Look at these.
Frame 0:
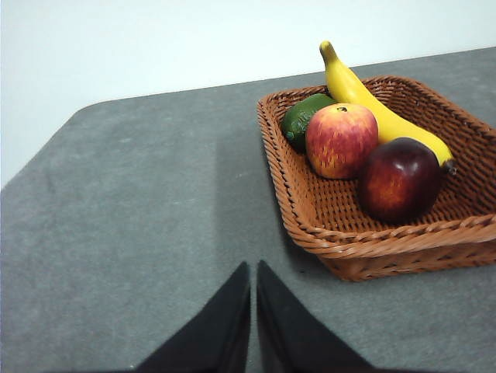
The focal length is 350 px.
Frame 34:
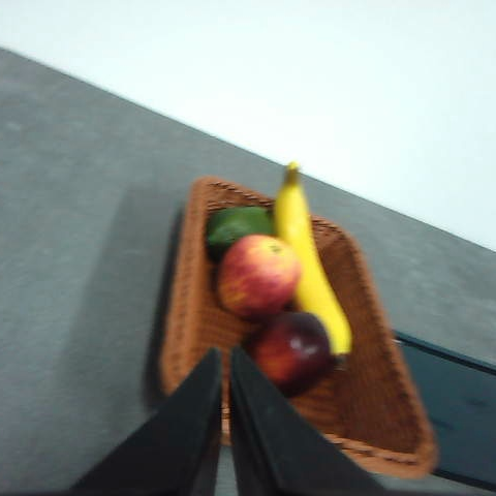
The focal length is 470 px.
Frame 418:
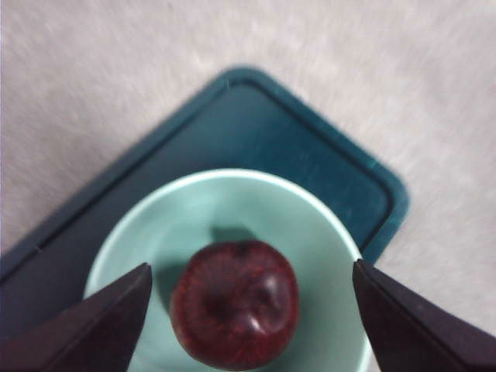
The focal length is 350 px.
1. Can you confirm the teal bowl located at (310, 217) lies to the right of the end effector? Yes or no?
Yes.
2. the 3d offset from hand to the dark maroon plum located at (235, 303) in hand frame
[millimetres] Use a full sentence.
Expressed in the hand's own frame, the displacement to the dark maroon plum located at (235, 303) is 9 millimetres to the left, 27 millimetres down and 16 millimetres forward.
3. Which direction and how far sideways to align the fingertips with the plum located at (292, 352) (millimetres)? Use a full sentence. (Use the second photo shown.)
With respect to the gripper tips, the lateral displacement of the plum located at (292, 352) is 46 millimetres to the right.
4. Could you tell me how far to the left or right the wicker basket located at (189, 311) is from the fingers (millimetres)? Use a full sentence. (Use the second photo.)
With respect to the gripper tips, the lateral displacement of the wicker basket located at (189, 311) is 26 millimetres to the left.
